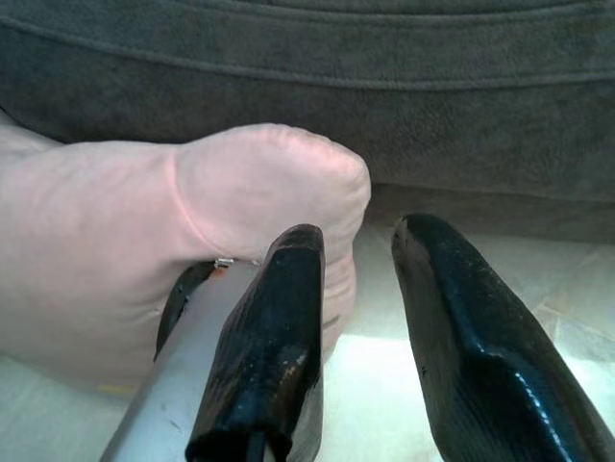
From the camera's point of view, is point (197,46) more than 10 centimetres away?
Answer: Yes
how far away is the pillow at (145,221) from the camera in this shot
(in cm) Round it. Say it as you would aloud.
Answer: Twenty-six centimetres
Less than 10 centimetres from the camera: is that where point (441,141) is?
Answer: No
